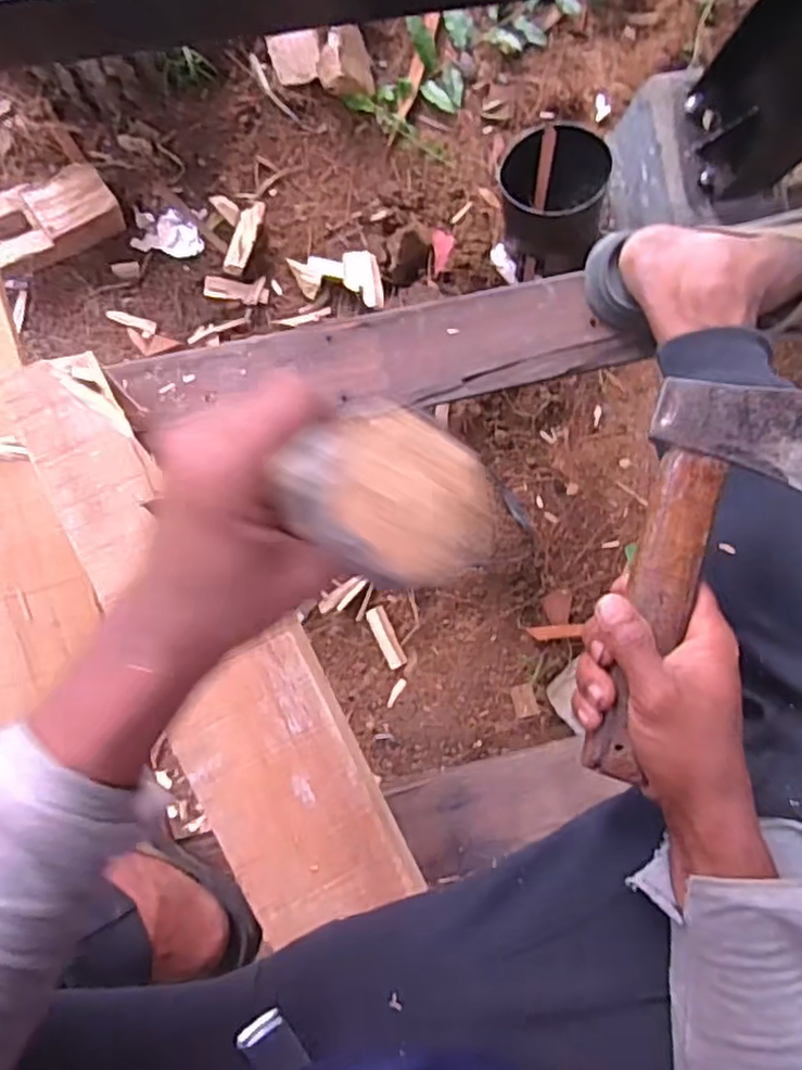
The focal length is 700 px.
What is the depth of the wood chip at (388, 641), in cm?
137.9
